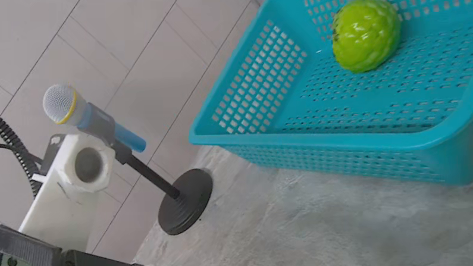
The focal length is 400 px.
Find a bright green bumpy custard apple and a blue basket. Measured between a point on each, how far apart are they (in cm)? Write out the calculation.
Bright green bumpy custard apple: pixel (365, 26), depth ≈ 45.1 cm
Blue basket: pixel (405, 120), depth ≈ 42.3 cm
Gap in the image plane ≈ 10.8 cm
Depth gap = 45.1 - 42.3 = 2.8 cm
Straight-line distance = √(gap in the image plane² + depth gap²) = √(10.8² + 2.8²) = 11.2 cm
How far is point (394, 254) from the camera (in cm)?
35.9
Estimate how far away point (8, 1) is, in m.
0.638
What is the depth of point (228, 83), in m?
0.562
